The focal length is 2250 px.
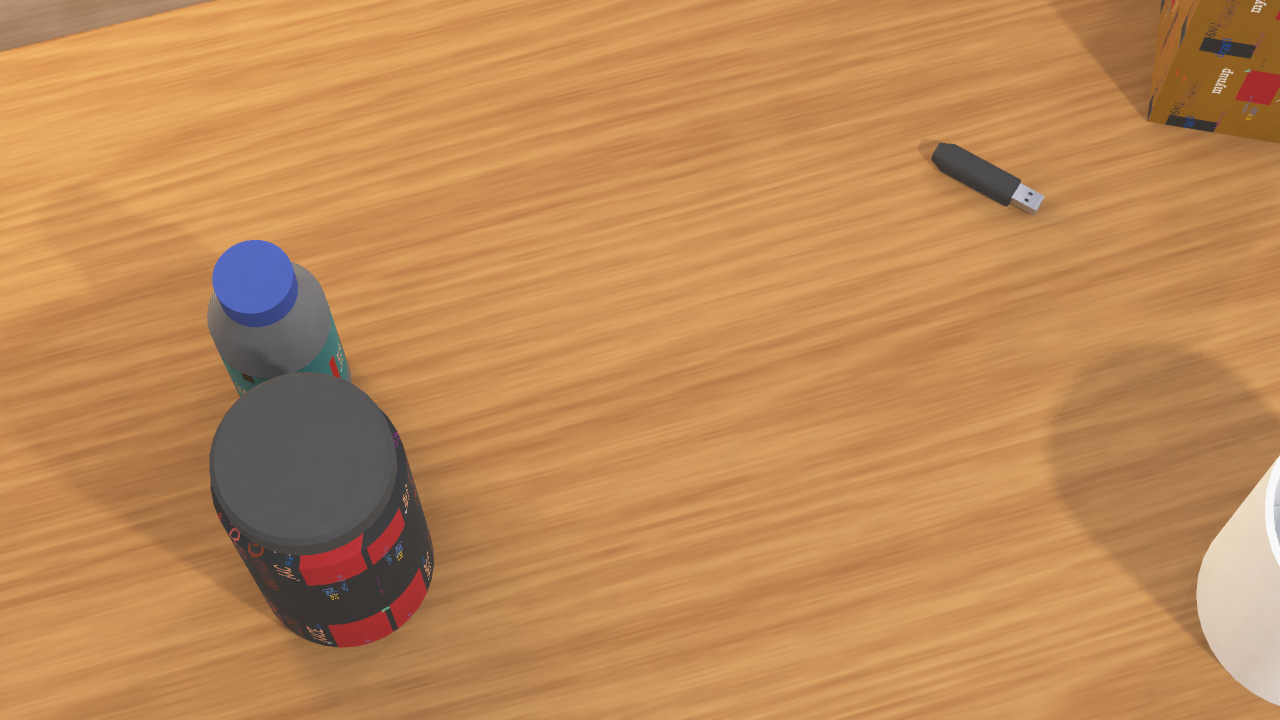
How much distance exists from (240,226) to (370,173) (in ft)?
0.197

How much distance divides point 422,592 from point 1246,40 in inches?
15.65

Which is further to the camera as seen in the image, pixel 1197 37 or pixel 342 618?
pixel 1197 37

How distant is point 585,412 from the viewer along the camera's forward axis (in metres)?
0.932

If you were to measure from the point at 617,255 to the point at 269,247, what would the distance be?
6.92 inches

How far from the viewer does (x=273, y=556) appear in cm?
78.8

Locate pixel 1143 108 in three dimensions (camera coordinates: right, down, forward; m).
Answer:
(0.220, -0.110, 0.984)

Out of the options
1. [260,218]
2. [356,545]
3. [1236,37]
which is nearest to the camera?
[356,545]

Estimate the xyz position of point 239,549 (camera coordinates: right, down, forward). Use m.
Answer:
(-0.143, 0.068, 0.803)

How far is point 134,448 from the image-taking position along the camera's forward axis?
92.7 centimetres

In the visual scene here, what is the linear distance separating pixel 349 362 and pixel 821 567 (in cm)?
21.4

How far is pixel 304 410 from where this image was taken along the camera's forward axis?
2.589 feet

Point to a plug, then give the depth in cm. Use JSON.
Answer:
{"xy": [985, 177], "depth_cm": 95.8}

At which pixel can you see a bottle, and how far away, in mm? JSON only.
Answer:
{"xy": [271, 317], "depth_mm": 836}

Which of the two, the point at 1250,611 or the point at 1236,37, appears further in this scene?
the point at 1236,37

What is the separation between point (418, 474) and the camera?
3.025 ft

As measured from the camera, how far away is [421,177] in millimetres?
973

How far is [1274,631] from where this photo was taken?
2.717 feet

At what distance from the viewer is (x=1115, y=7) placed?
39.47 inches
